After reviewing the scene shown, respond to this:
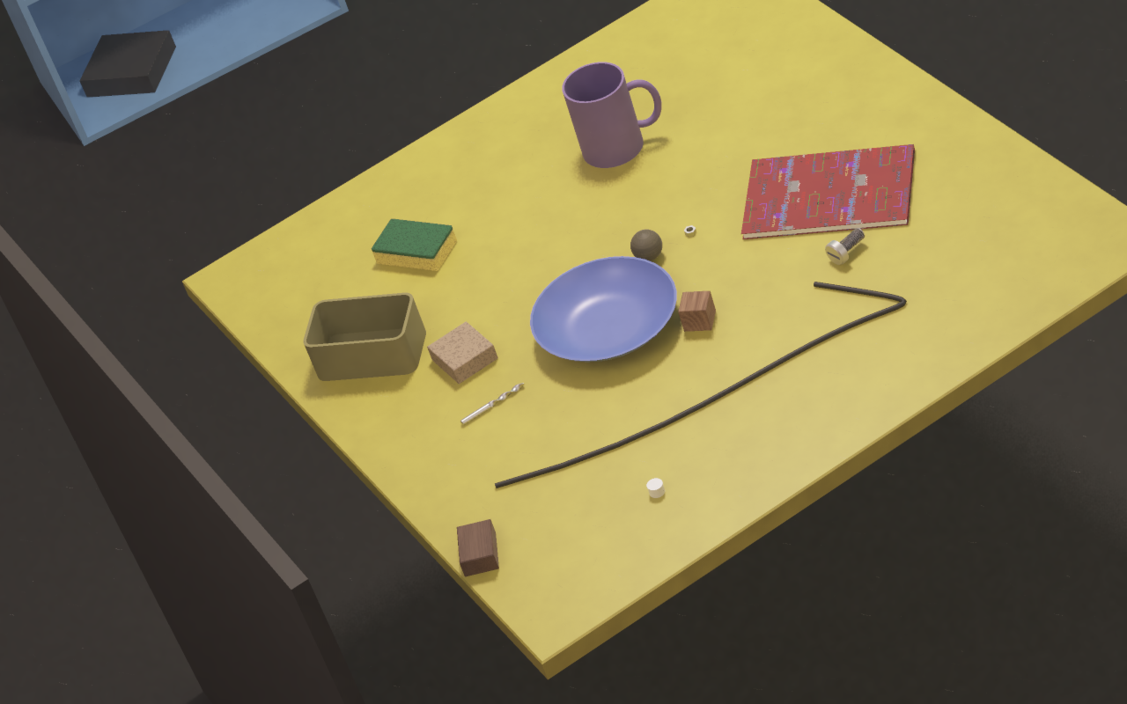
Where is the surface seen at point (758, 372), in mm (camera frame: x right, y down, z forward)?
(227, 24, 3392)

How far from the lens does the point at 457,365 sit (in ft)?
11.49

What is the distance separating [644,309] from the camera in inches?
138.78

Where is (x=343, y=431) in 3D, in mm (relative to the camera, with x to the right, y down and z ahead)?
(-265, 96, 3505)

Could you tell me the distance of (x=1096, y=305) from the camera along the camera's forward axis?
3.37 meters

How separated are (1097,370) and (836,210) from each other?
80.9 cm

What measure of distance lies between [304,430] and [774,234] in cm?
120.7

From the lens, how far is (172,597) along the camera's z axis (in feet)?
12.68

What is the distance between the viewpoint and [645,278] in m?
3.54

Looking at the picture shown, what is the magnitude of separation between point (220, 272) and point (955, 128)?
965 mm

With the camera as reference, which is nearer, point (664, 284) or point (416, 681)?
point (664, 284)

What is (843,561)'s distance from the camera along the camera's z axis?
4.06 meters

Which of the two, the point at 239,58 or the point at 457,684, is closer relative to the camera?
the point at 457,684

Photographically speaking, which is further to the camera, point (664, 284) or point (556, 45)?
point (556, 45)

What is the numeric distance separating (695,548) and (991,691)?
0.78 metres

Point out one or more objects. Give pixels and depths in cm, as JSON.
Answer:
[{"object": "mug", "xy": [607, 113], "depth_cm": 368.7}]

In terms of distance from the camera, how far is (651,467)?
333.2cm

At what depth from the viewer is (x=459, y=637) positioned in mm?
4140
